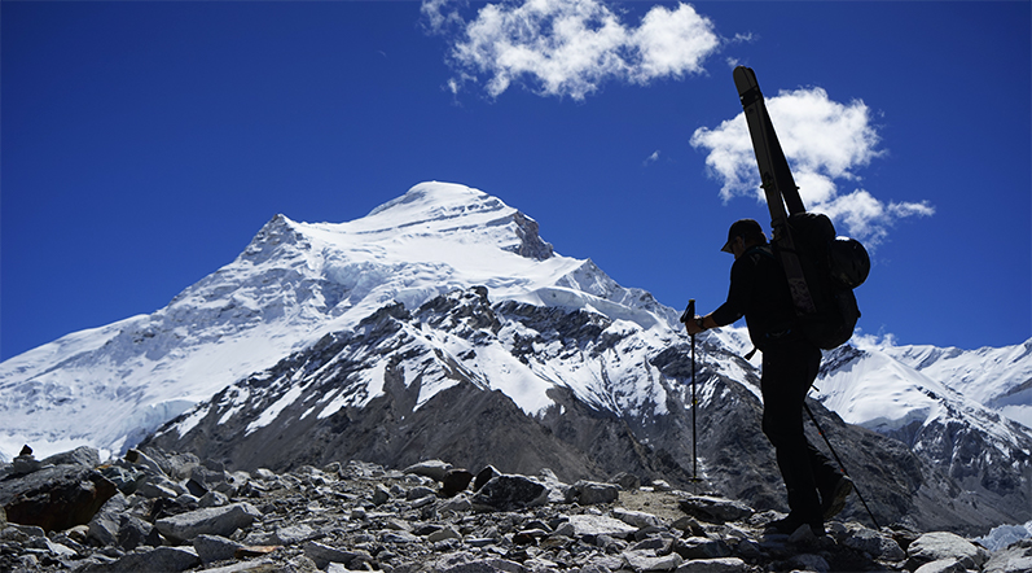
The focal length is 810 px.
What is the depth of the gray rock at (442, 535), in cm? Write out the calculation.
Edges: (427, 538), (460, 533)
Physical size ≈ 32.7 cm
Size in the image = √((460 - 427)² + (538 - 533)²) = 33 px
Depth = focal length × physical size / size in the image = 810 × 32.7 / 33 = 802.6 cm
